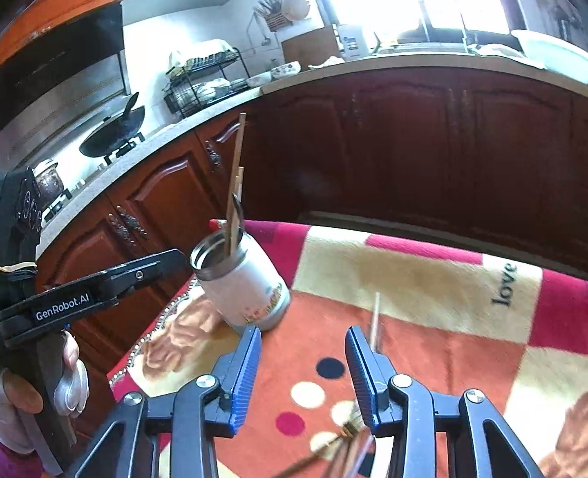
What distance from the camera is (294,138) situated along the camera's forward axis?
1.094 meters

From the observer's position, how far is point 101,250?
63.0 cm

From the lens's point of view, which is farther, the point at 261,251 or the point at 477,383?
the point at 261,251

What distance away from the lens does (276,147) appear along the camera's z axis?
3.806 ft

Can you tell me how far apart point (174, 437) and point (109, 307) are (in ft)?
0.277

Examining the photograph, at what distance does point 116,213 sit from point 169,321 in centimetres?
46.9

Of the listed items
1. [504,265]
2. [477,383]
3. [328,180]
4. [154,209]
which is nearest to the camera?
[477,383]

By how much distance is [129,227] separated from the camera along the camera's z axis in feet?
2.294

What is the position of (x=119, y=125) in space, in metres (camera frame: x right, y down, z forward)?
(-0.633, -0.439, 0.698)

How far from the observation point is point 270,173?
3.809 feet

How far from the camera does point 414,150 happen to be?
2.644 feet

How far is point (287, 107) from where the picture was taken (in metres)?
0.994

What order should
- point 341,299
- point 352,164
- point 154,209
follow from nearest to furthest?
point 341,299 < point 154,209 < point 352,164

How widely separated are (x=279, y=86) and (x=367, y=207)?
67.1cm

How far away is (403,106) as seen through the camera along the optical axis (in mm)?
723

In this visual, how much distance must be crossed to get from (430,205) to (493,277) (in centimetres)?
78.2

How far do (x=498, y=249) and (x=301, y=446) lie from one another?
1038 mm

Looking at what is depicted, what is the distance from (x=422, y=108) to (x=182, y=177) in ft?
2.802

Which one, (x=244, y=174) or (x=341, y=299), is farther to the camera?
(x=244, y=174)

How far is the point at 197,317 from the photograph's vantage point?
405mm

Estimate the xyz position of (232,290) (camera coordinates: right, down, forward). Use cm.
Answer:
(-7.4, 6.0, 29.0)

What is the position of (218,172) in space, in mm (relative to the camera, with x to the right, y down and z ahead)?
(-294, -265, 942)

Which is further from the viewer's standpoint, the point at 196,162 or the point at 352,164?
the point at 352,164
